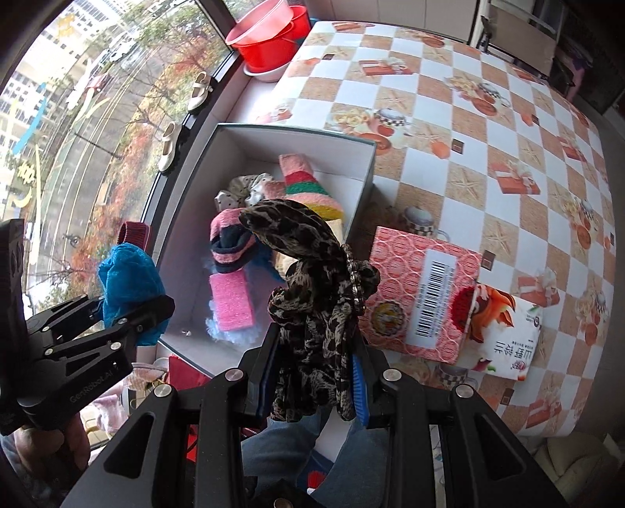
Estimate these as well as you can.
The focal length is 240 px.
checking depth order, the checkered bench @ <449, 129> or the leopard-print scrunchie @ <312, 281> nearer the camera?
leopard-print scrunchie
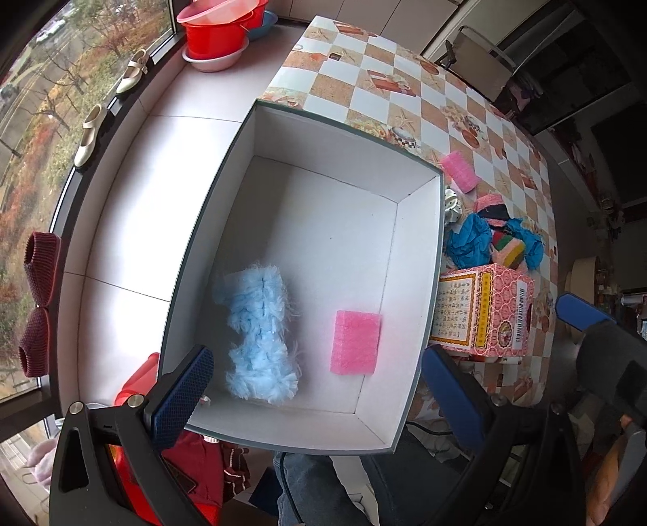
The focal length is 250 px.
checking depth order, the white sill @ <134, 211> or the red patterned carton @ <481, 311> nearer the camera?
red patterned carton
